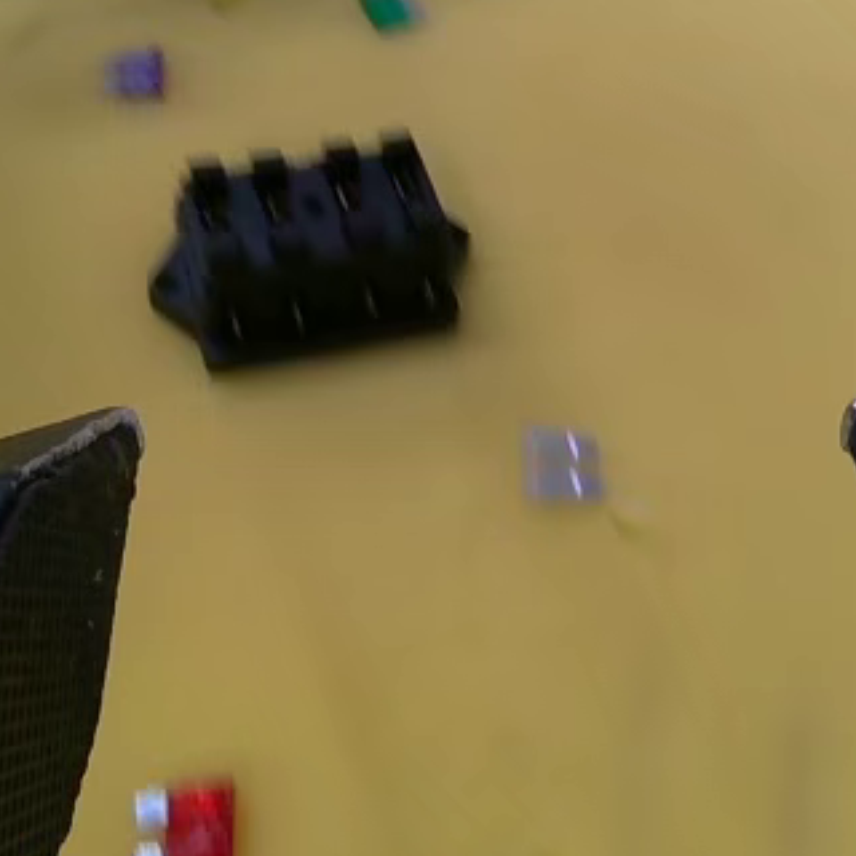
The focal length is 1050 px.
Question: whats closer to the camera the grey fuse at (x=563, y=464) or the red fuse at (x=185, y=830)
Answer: The red fuse

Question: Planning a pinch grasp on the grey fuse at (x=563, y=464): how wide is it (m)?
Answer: 0.016 m

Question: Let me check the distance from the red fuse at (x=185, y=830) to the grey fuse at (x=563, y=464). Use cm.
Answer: 10.7 cm

